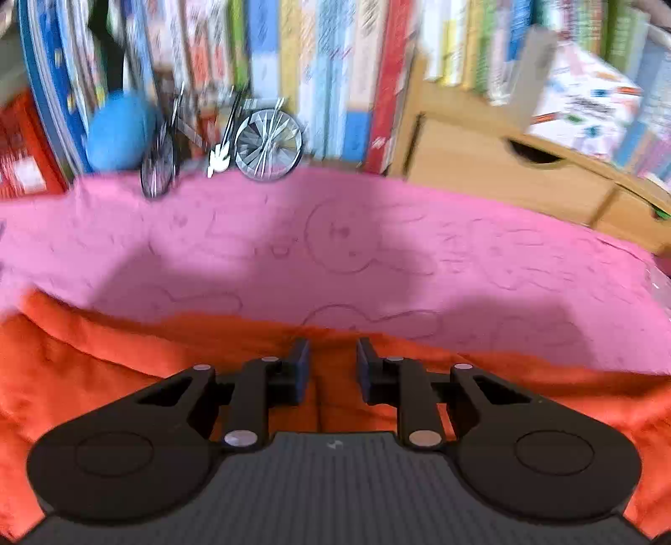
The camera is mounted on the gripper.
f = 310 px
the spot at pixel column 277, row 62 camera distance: 9.2 in
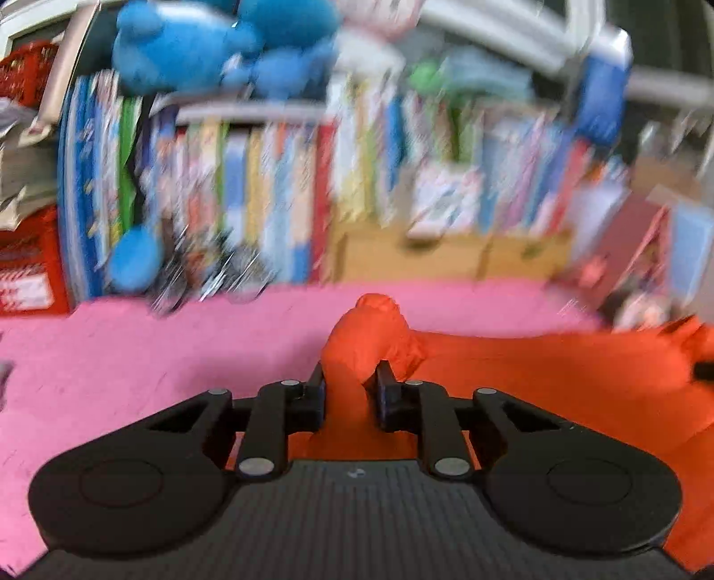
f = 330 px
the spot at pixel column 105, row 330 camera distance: 11.6 in
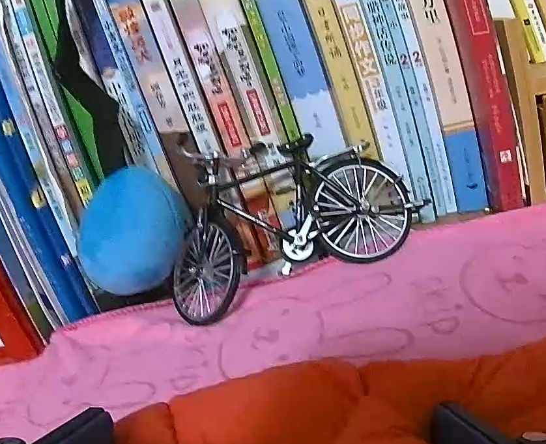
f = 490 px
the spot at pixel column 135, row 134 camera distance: 11.9 in
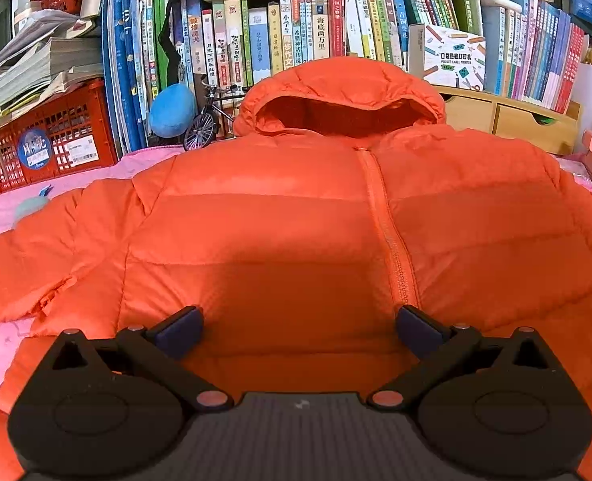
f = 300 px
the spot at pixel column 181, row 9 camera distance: 11.9 in
